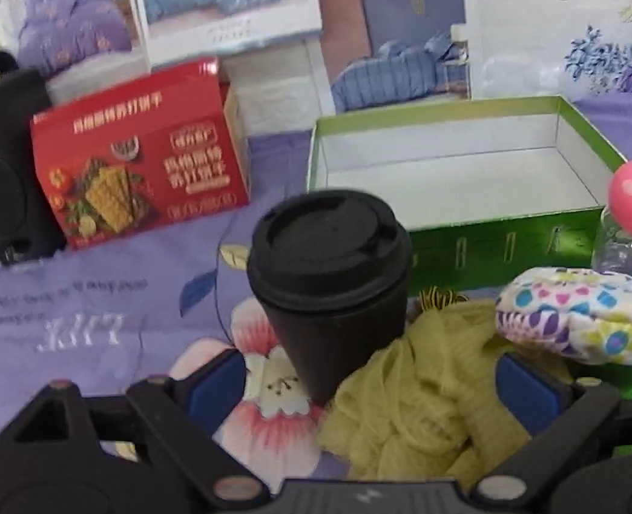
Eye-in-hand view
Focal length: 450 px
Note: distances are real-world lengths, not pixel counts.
Operator: For the log: distance between the spot at pixel x=292, y=465 and the spot at pixel x=167, y=160? Tell me briefly.
Robot: ~322 mm
Operator: For the log: distance between the spot at pixel x=391, y=265 and the spot at pixel x=557, y=263? Tell me briefly.
Robot: ~185 mm
Operator: For the log: distance between the spot at pixel x=612, y=118 and the spot at pixel x=445, y=325? Tell me briefly.
Robot: ~495 mm
Operator: Is the spot at pixel x=421, y=94 at a shallower depth than the spot at pixel x=391, y=265? Write 1 for yes and 0 for no.
Robot: 0
Operator: What's the distance to the spot at pixel x=557, y=263 from the camera position? Tell me briefly.
Robot: Looks like 315 mm.
